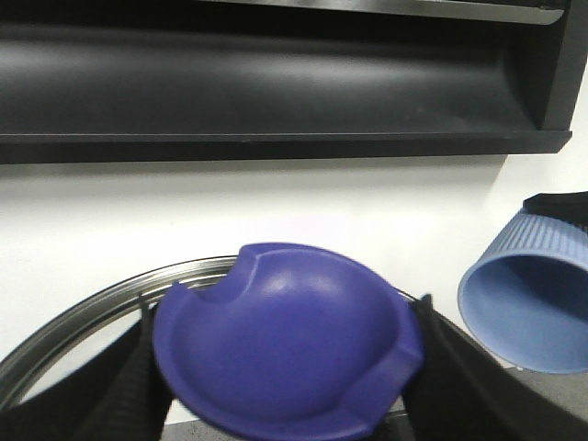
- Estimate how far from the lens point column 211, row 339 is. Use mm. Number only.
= 105
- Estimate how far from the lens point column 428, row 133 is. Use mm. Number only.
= 407
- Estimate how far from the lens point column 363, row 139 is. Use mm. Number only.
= 387
